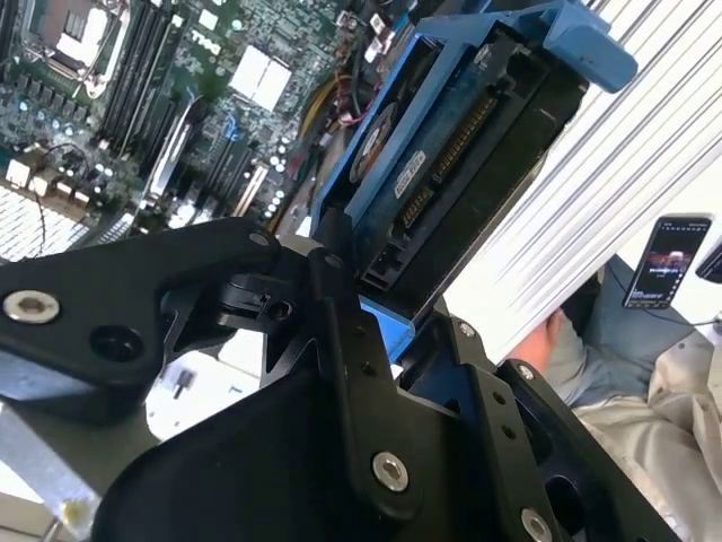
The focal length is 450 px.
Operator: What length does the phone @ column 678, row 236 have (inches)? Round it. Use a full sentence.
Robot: From one end to the other, the phone @ column 678, row 236 is roughly 6 in.
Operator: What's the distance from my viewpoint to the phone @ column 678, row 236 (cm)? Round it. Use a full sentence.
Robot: From the viewpoint of this photo, the phone @ column 678, row 236 is 65 cm away.
